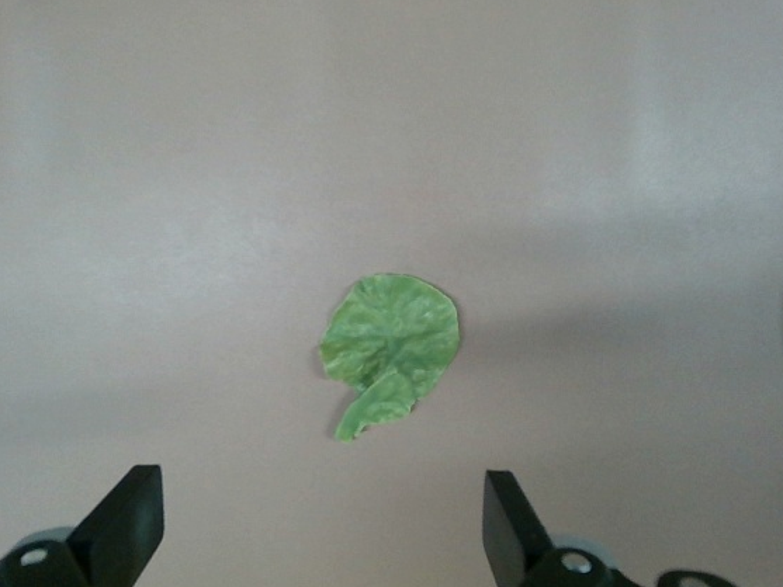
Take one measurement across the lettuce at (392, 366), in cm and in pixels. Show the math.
Physical span ~ 9.9 cm
Endpoints: (330, 322), (428, 392)
Span in the image = sqrt((428 - 330)**2 + (392 - 322)**2) = 120 px
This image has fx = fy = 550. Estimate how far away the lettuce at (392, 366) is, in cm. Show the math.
Depth = focal length * physical span / span in the image = 550 * 9.9 / 120 = 45.4 cm
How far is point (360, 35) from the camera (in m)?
0.431
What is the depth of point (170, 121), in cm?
44.2
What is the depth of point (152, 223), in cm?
44.8
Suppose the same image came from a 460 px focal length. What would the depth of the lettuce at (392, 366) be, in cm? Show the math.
Depth = focal length * physical span / span in the image = 460 * 9.9 / 120 = 38.0 cm
